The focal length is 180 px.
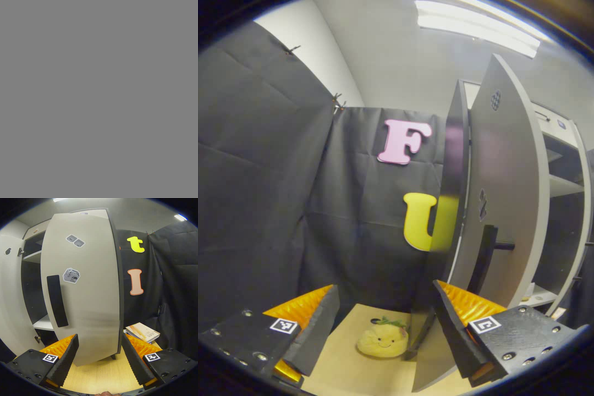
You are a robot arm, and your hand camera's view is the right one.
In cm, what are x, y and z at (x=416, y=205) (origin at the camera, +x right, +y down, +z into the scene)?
(12.1, 5.3, 102.3)

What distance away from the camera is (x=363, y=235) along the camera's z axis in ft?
3.317

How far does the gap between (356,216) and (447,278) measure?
0.735 meters

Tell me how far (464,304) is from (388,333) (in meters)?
0.667

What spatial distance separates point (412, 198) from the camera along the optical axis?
103.5 cm

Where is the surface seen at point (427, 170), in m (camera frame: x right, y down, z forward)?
(0.199, -0.200, 1.091)

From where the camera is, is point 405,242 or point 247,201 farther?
point 405,242

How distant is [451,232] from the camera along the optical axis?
441 millimetres

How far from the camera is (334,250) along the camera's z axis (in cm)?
96.7

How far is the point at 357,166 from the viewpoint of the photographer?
3.579 ft

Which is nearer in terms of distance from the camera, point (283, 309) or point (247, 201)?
point (283, 309)

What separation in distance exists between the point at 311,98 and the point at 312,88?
97 mm

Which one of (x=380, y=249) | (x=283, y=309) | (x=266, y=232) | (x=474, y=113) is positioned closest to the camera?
(x=283, y=309)

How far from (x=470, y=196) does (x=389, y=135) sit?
88.0 cm

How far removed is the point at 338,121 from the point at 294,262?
115.0 centimetres

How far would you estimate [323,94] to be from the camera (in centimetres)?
100.9

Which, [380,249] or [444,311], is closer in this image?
[444,311]

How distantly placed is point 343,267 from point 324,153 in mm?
846

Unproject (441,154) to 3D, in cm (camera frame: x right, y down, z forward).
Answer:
(30.0, -32.9, 110.9)

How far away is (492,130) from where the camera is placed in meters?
0.322

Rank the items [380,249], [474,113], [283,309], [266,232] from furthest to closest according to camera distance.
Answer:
[380,249] > [266,232] > [474,113] > [283,309]

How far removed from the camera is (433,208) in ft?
3.371

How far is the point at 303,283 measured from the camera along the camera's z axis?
2.858 ft
